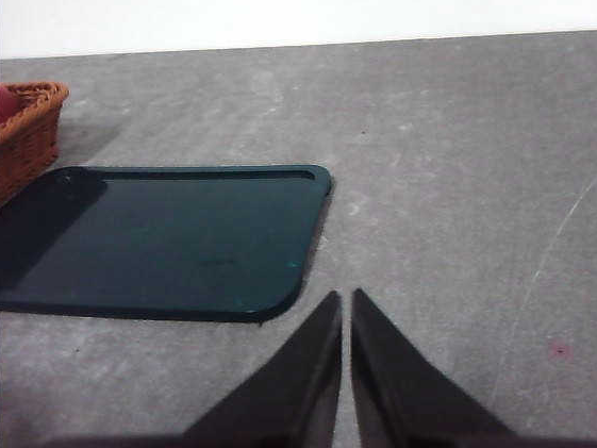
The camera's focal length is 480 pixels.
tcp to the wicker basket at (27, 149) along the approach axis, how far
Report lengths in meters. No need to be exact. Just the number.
0.31
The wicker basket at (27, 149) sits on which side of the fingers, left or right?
left
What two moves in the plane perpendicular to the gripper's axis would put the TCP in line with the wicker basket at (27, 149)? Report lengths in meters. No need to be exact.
left by 0.28, then down by 0.05
